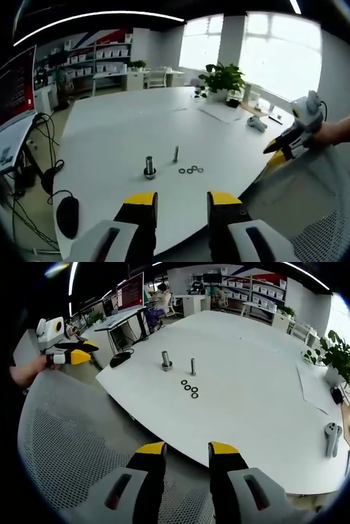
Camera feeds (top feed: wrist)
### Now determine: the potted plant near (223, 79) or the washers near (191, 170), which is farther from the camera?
the potted plant

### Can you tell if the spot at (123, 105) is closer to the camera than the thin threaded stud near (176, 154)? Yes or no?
no

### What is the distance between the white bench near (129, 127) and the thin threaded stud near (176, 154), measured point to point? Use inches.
roughly 11.6 inches

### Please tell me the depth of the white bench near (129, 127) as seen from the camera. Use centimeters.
roughly 57.8 centimeters

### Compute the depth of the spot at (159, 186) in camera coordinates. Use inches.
roughly 12.8 inches

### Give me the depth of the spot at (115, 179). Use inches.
roughly 12.7 inches

